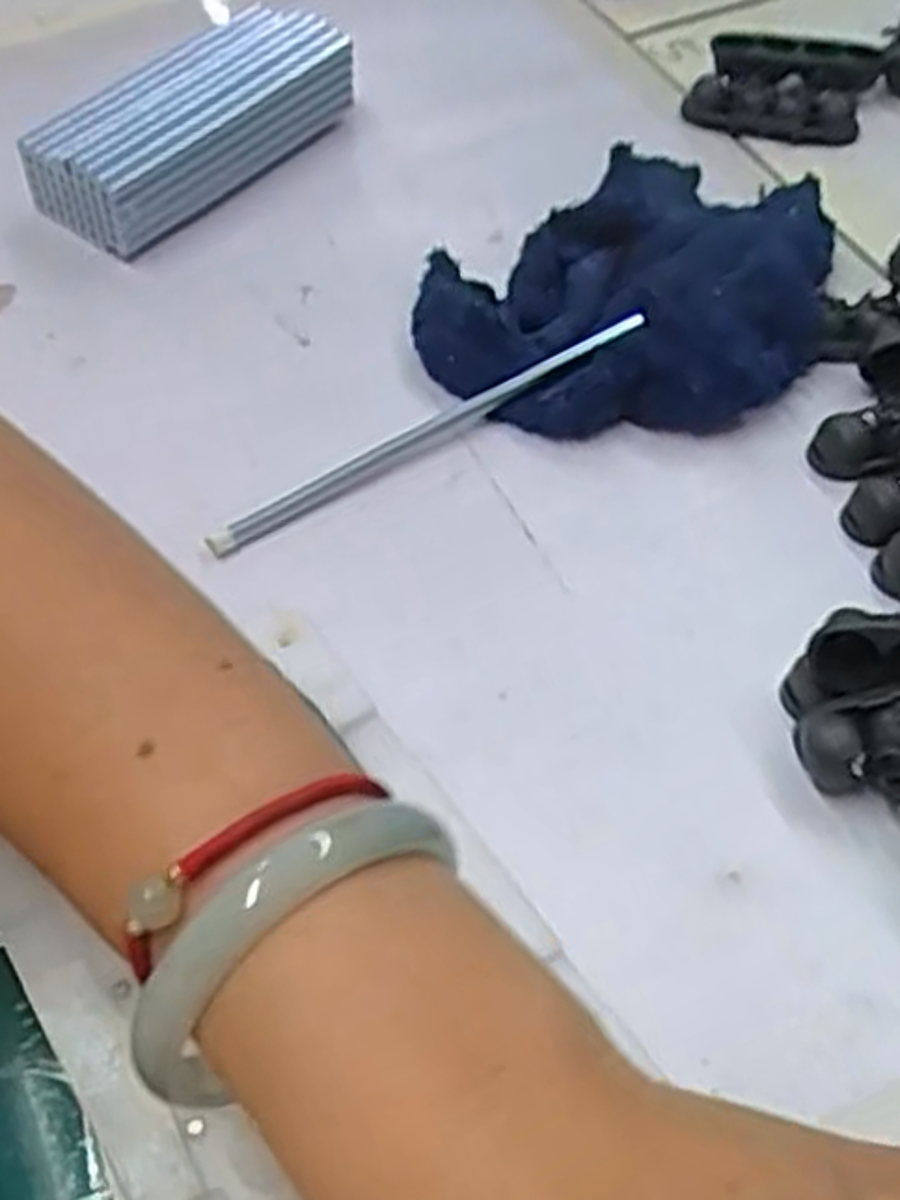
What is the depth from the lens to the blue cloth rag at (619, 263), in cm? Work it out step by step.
Edges: (417, 292), (825, 289)
Real span across the view ≈ 13.2 cm
Span in pixels = √((825 - 417)² + (292 - 289)²) = 408 px
Focal length ≈ 1260 px
Depth = focal length · real span / span in pixels = 1260 · 13.2 / 408 = 40.8 cm
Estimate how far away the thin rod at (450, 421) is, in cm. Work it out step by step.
Edges: (209, 548), (644, 318)
Real span across the view ≈ 14.8 cm
Span in pixels = √((644 - 209)² + (548 - 318)²) = 492 px
Depth = focal length · real span / span in pixels = 1260 · 14.8 / 492 = 37.9 cm
